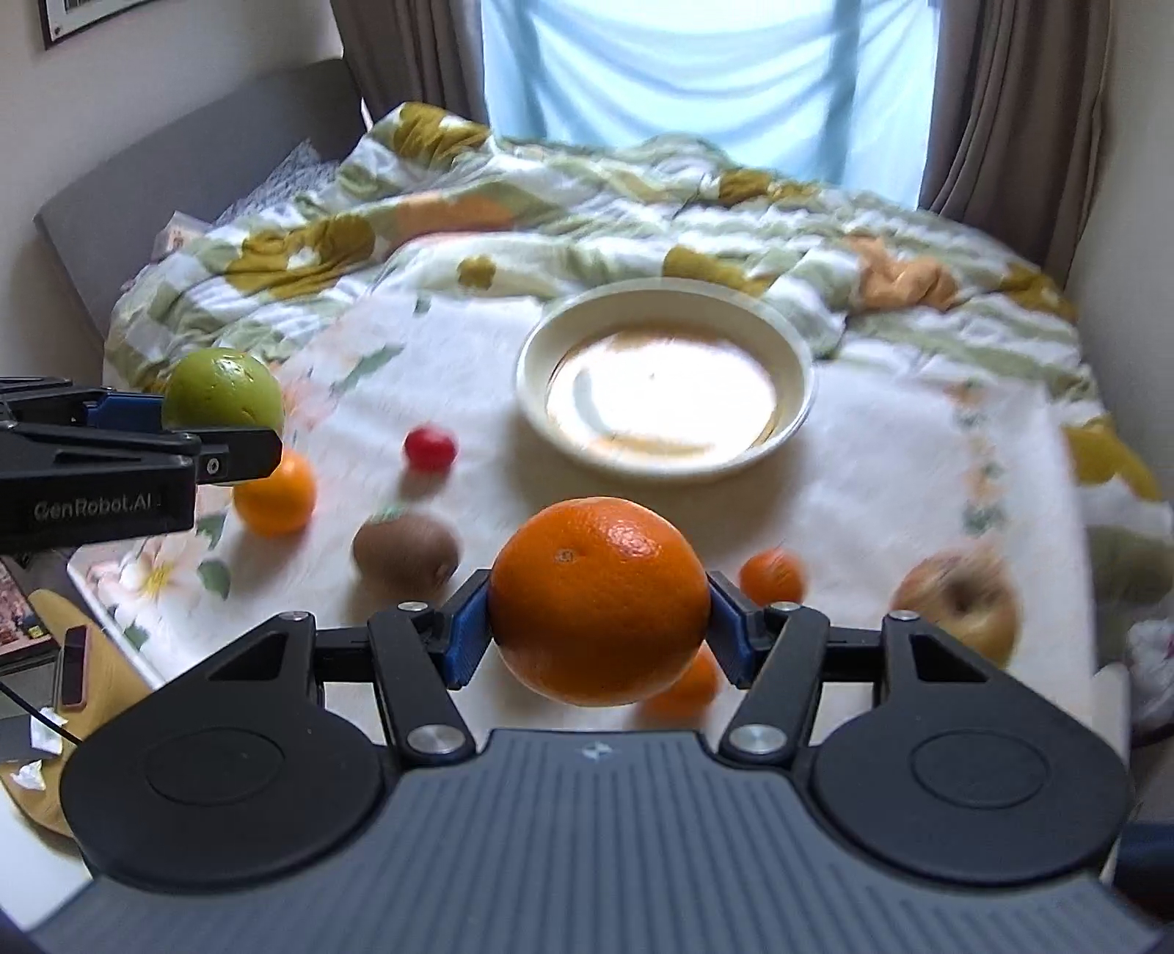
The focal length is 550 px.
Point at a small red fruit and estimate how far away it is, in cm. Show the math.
Pixel: (429, 447)
Edges: (430, 425), (430, 473)
Apparent size = 473 - 425 = 48 px
Physical size ≈ 3.0 cm
Depth = focal length × physical size / apparent size = 550 × 3.0 / 48 = 34.4 cm
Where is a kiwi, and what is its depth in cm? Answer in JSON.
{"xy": [405, 551], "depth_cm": 25.6}
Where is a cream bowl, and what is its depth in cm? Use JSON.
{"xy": [532, 381], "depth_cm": 35.3}
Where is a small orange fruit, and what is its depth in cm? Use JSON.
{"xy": [772, 576], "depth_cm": 24.5}
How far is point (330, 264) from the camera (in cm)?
93.5
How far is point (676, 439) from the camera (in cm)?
33.7
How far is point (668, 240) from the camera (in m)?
0.80
